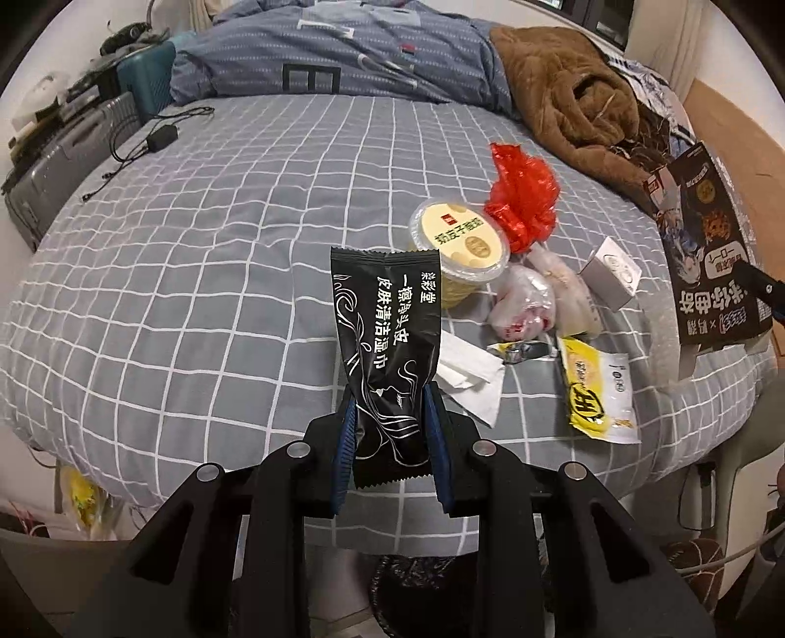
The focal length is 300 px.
Q: How wide must the gripper open to fit around the black sachet at (385, 295) in cm?
A: Around 3.8 centimeters across.
Q: As seen in the photo, which lies farther from the camera: the brown blanket at (576, 105) or the yellow wrapper at (598, 377)?
A: The brown blanket is further away.
